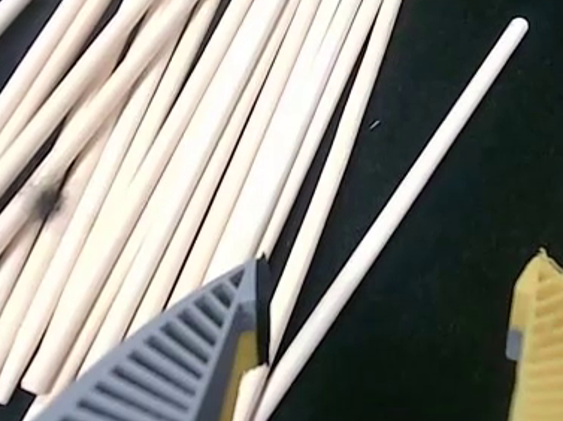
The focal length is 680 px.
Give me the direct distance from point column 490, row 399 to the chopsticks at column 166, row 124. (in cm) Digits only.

11

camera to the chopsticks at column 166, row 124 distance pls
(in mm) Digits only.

185

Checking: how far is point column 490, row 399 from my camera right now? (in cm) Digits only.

18

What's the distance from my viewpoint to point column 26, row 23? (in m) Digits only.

0.19

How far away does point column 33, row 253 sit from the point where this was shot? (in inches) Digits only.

7

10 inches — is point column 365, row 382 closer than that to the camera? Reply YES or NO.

YES

